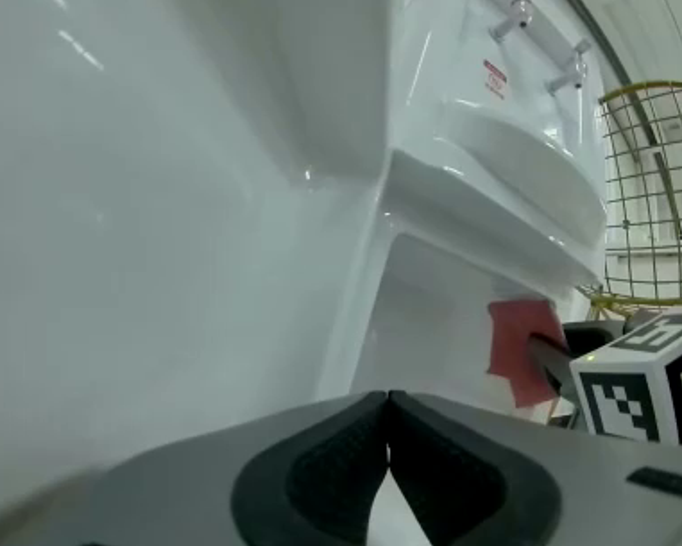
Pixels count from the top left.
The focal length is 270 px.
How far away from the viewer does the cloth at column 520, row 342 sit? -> Close to 26.0 cm.
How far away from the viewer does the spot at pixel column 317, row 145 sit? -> Close to 11.3 cm.
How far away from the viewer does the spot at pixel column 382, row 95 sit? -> Close to 8.3 cm.
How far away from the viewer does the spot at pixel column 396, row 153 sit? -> Close to 14.5 cm.
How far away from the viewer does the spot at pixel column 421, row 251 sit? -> Close to 21.0 cm.
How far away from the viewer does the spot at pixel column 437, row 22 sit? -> Close to 16.1 cm.
